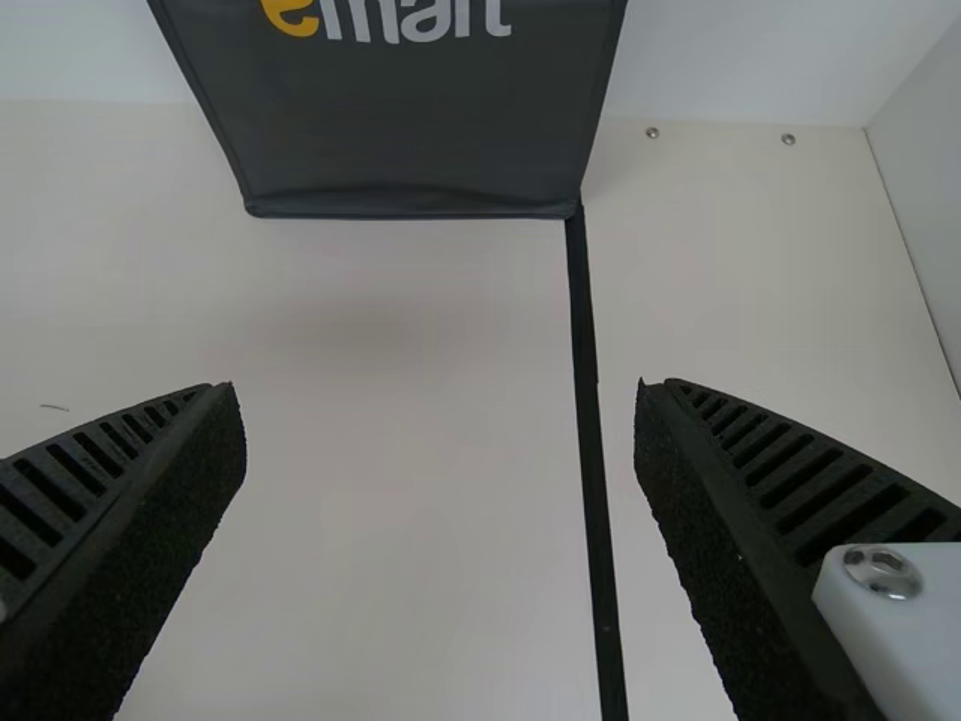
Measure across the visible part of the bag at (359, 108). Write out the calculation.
Real span ≈ 29.0 cm
Endpoints: (203, 108), (599, 108)
Span in the image = 599 − 203 = 396 px
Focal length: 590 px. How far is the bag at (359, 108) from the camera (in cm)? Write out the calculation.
Distance = focal length × real span ÷ span in the image = 590 × 29.0 ÷ 396 = 43.2 cm
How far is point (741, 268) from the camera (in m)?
0.526
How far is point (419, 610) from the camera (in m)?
0.394
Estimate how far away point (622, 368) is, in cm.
47.7
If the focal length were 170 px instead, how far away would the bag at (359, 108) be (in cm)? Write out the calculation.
Distance = focal length × real span ÷ span in the image = 170 × 29.0 ÷ 396 = 12.4 cm
